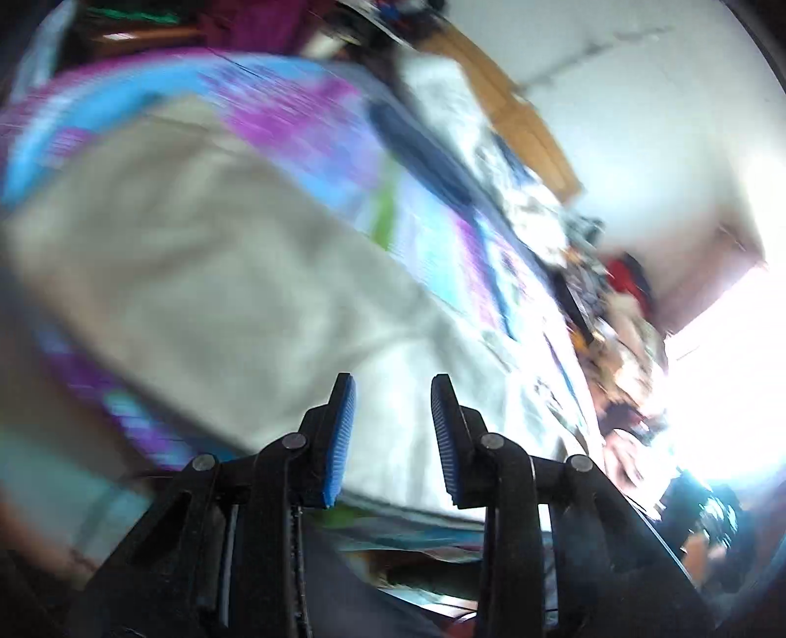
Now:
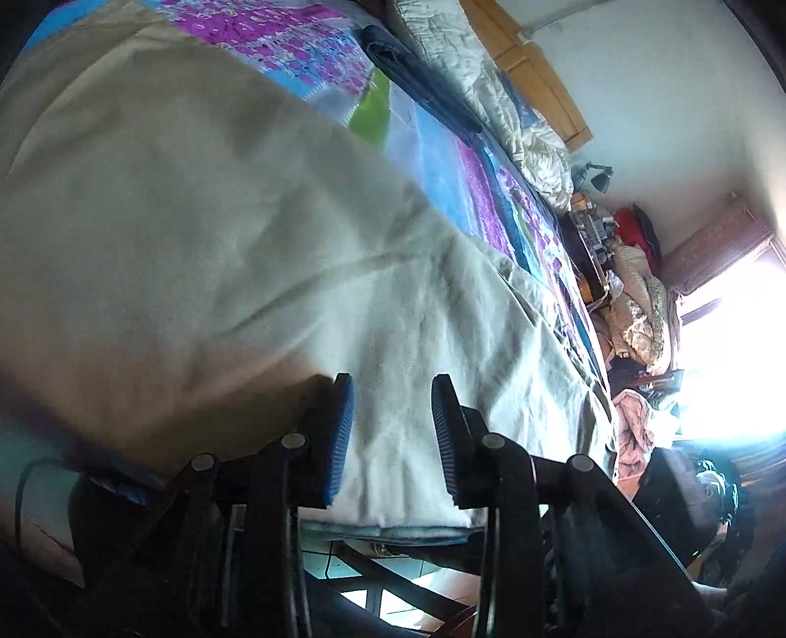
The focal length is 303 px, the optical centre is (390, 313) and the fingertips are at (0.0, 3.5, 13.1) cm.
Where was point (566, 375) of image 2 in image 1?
[544, 421]
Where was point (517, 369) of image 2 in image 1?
[503, 418]
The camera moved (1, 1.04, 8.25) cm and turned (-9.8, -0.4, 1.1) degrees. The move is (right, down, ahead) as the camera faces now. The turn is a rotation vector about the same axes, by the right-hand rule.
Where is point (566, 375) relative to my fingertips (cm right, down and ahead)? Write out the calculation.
Match in image 1: (544, 421)
Lens distortion: too large to triangulate
Estimated depth ≈ 30.2 cm
Right of the camera ≈ 20.5 cm
Down from the camera ≈ 7.3 cm
Offset = (right, down, depth) - fingertips = (20.5, 7.3, 30.2) - (0.0, 3.5, 13.1) = (20.5, 3.8, 17.1) cm
Between the fingers? no
